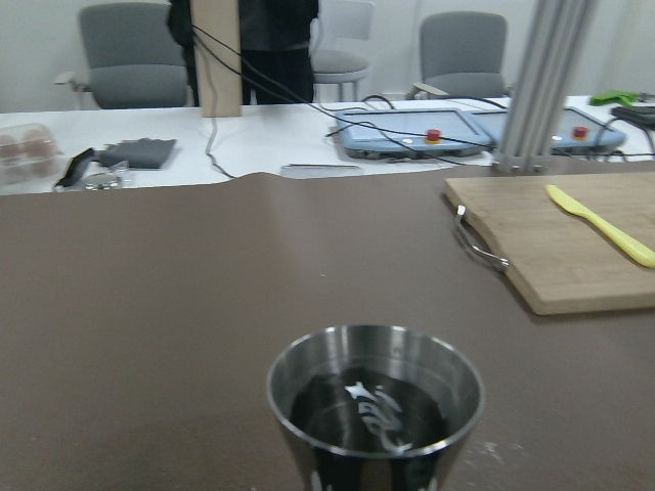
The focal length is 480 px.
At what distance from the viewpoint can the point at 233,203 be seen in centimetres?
54.9

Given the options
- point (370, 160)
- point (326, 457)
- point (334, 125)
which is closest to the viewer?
point (326, 457)

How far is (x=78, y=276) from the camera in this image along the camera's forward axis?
42.8 centimetres

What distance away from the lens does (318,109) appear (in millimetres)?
1133

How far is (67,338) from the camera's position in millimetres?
365

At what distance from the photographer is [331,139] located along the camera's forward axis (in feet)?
3.295

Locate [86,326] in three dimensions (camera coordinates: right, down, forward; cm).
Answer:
(-19.1, 6.2, 37.6)

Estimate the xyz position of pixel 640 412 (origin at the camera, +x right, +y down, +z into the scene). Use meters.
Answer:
(0.212, 0.112, 0.322)

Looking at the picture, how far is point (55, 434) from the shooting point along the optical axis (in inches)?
11.66

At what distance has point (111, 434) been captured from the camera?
298 mm

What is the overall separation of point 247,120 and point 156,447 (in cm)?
91.0

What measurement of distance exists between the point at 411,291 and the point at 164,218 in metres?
0.278

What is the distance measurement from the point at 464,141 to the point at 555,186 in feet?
1.211

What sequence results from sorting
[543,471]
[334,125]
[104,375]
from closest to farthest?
1. [543,471]
2. [104,375]
3. [334,125]

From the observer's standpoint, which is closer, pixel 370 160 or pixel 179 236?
pixel 179 236

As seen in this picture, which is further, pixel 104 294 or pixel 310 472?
pixel 104 294

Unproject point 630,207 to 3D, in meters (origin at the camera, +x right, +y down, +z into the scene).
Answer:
(0.341, -0.046, 0.534)

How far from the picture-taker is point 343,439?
0.215m

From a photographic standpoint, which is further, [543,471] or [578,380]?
[578,380]

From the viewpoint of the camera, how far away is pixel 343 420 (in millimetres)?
219

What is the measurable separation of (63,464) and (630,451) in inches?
13.66

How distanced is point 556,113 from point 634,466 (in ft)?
1.487

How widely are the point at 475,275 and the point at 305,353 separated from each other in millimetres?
264
